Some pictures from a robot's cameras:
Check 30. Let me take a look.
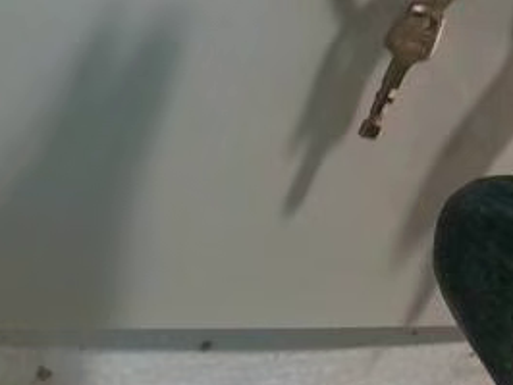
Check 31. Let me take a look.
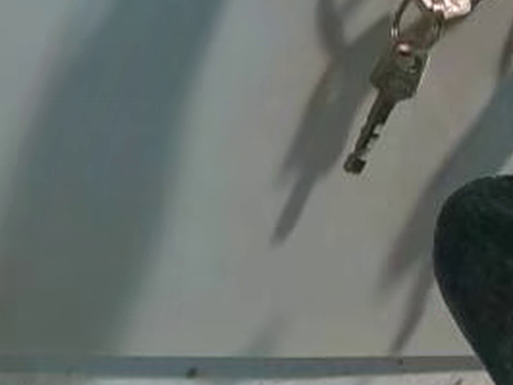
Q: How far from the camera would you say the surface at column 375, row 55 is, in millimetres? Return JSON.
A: {"estimate_mm": 240}
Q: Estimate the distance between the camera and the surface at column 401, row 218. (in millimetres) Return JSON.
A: {"estimate_mm": 279}
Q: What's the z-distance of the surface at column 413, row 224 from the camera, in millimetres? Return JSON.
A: {"estimate_mm": 282}
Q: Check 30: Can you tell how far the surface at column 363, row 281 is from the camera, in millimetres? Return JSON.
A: {"estimate_mm": 286}
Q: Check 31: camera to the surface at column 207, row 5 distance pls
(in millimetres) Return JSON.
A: {"estimate_mm": 208}
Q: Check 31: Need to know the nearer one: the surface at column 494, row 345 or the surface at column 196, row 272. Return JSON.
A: {"estimate": "surface at column 494, row 345"}
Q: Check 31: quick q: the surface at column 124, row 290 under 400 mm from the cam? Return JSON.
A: {"estimate": true}
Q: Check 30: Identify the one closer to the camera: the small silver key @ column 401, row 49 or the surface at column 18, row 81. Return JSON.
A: {"estimate": "surface at column 18, row 81"}
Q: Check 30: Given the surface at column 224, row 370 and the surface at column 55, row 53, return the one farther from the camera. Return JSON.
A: {"estimate": "surface at column 224, row 370"}
